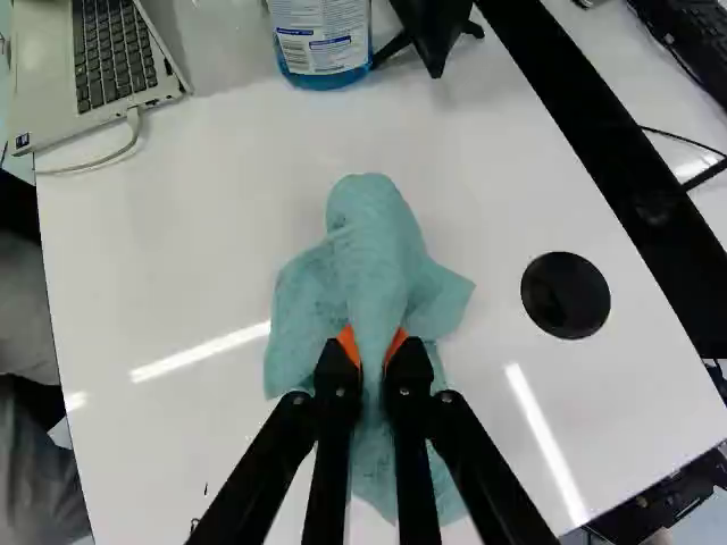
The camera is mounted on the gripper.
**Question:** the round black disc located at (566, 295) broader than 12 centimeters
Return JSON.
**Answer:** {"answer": false}

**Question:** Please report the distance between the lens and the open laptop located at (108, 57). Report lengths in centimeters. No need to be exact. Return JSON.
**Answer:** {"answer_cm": 32}

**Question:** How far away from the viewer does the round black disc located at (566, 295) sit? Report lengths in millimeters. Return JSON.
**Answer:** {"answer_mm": 268}

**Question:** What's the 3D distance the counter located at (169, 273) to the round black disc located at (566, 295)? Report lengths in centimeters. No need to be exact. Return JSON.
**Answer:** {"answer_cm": 40}

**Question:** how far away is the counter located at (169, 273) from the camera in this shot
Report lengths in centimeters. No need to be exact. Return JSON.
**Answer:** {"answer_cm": 28}

